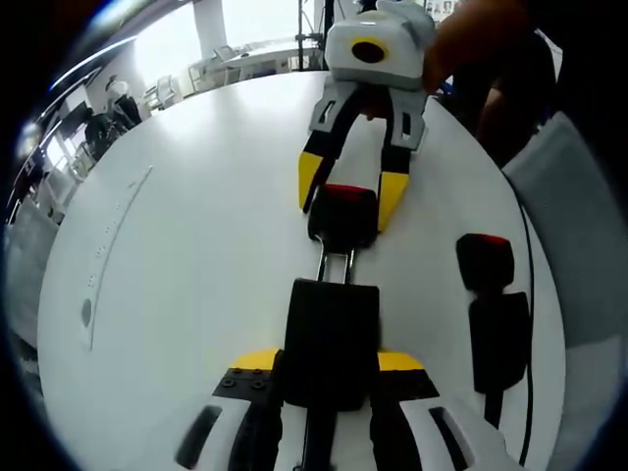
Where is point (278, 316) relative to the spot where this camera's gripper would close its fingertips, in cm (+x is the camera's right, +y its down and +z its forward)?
(-3.5, -1.4, 2.0)

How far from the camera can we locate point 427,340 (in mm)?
124

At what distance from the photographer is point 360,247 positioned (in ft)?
0.520

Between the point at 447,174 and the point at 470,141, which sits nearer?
the point at 447,174

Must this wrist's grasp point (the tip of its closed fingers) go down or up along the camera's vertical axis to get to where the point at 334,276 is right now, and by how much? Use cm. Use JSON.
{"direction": "up", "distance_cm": 4.0}

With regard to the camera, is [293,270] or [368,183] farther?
[368,183]

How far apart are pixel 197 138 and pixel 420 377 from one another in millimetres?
390

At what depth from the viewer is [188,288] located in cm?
14.4

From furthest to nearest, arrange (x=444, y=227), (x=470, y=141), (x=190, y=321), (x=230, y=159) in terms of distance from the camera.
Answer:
1. (x=470, y=141)
2. (x=230, y=159)
3. (x=444, y=227)
4. (x=190, y=321)

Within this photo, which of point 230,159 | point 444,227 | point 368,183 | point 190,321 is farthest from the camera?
point 230,159

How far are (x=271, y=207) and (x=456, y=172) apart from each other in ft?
0.725

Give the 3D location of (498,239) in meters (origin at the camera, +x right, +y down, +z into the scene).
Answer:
(0.146, -0.009, 0.128)

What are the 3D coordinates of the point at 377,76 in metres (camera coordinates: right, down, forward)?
(0.042, -0.139, 0.118)

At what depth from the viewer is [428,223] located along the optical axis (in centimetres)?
17.0

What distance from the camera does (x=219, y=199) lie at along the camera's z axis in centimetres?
18.7

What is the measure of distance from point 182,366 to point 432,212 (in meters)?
0.253

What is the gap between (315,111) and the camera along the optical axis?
0.151m

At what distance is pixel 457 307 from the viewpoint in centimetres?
13.3

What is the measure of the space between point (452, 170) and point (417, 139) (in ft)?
0.381

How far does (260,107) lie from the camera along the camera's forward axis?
0.966 ft

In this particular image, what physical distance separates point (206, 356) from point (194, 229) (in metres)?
0.117

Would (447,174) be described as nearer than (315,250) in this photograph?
No

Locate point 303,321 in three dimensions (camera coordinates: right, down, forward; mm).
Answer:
(-10, 36, 102)

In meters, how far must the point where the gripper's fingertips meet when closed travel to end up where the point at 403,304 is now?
0.061

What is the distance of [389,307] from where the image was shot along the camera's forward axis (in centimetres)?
13.7

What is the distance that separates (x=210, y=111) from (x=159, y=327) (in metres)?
0.418

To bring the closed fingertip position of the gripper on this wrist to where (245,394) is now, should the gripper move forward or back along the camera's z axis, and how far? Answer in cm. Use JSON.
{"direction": "back", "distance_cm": 5.5}
